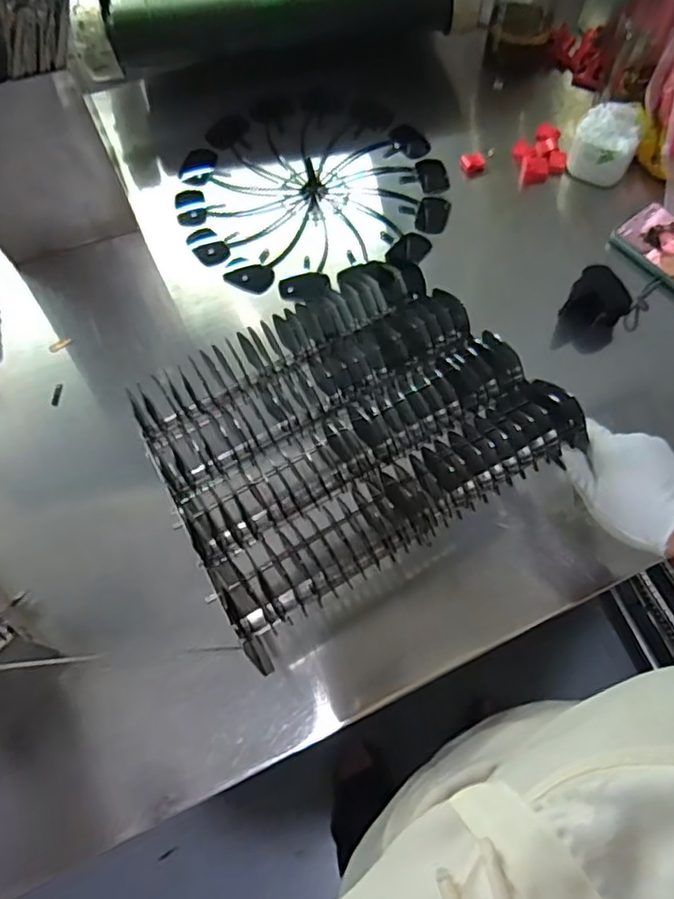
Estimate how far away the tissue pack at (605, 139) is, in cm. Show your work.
Edge pixels: (604, 102), (604, 188)
Real size ≈ 10.7 cm
Size in pixels = 188 - 102 = 86 px
Focal length ≈ 620 px
Depth = focal length · real size / size in pixels = 620 · 10.7 / 86 = 77.1 cm
